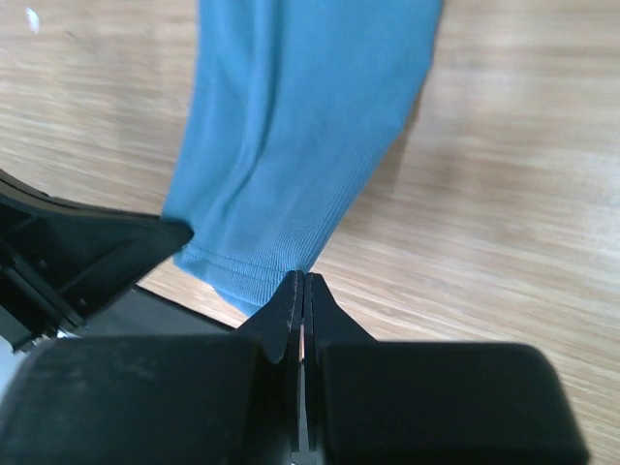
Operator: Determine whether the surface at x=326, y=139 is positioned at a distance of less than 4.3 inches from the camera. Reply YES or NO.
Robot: NO
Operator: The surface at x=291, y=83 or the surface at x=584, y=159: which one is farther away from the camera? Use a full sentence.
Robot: Of the two, the surface at x=291, y=83 and the surface at x=584, y=159, the farther is the surface at x=291, y=83.
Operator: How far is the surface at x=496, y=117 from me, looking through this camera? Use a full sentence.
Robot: Looking through the camera, the surface at x=496, y=117 is about 7 inches away.
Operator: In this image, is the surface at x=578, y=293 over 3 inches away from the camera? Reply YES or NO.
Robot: YES
